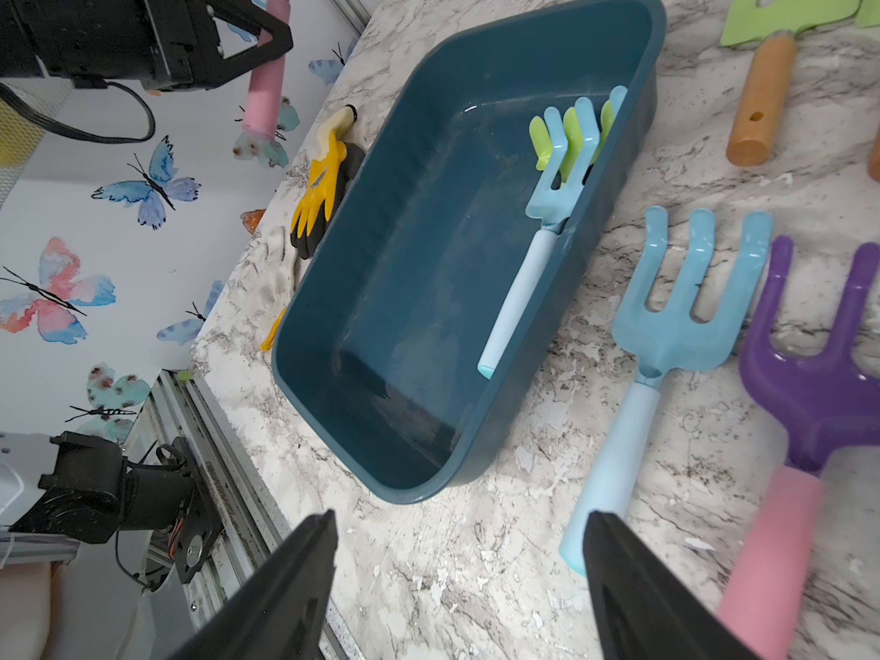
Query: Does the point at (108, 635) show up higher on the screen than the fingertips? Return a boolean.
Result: false
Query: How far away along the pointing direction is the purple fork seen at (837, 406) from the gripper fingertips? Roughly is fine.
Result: approx. 3 inches
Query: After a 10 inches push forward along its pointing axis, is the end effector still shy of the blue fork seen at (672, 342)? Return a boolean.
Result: false
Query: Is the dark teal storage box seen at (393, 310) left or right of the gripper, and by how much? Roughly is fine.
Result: left 2 inches
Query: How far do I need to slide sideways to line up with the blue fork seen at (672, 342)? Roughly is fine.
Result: right 5 inches
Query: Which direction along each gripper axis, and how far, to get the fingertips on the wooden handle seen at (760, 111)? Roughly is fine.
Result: right 7 inches, up 4 inches and forward 7 inches
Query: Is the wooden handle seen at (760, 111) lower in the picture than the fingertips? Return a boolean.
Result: false
